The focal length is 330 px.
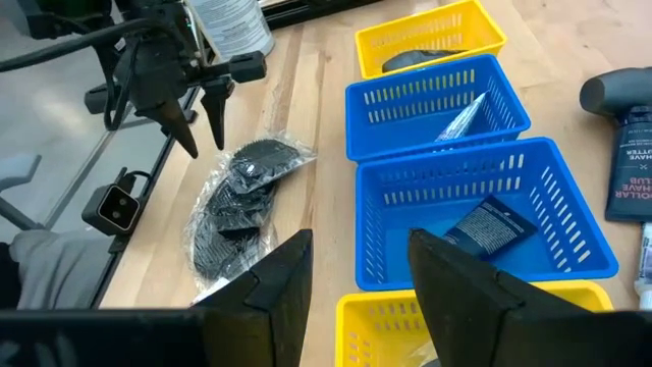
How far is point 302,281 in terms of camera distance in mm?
82

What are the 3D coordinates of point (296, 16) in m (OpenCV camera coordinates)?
(-0.058, -0.321, 0.625)

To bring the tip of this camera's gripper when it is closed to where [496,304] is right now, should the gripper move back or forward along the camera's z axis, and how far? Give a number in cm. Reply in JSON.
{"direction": "back", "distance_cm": 5.0}

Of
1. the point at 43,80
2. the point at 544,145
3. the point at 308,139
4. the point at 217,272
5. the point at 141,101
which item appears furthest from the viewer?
the point at 43,80

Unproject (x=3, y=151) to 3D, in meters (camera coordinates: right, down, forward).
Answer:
(-2.576, -0.269, 2.593)

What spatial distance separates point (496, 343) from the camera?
5.9cm

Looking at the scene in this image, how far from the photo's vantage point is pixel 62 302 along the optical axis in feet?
2.08

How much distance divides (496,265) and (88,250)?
779 millimetres

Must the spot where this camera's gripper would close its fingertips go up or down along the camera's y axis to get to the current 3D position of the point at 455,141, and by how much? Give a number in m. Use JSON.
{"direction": "up", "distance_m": 0.055}

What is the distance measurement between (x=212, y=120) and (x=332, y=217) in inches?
6.62

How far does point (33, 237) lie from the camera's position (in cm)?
76.3

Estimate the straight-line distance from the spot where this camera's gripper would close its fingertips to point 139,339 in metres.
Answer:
0.08

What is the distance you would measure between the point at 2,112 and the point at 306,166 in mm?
4049

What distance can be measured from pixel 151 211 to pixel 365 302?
0.32 metres

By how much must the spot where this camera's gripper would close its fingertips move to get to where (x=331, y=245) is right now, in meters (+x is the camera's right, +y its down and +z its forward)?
(-0.006, 0.038, 0.202)

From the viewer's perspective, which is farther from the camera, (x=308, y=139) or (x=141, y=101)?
(x=308, y=139)

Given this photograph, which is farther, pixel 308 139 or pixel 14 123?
pixel 14 123

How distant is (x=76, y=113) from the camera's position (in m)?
2.70

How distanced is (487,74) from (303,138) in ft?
0.72

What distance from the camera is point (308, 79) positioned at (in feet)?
1.64

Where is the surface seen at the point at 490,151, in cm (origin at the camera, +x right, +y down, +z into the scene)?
(13.0, -2.7, 26.2)

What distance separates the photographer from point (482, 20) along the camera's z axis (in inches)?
14.81

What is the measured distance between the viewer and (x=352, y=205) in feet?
1.09

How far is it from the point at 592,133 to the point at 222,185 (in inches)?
14.96

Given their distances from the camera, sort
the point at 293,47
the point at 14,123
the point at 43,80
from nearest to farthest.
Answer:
1. the point at 293,47
2. the point at 14,123
3. the point at 43,80

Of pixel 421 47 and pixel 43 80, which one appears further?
pixel 43 80

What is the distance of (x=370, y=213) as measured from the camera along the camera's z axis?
274mm
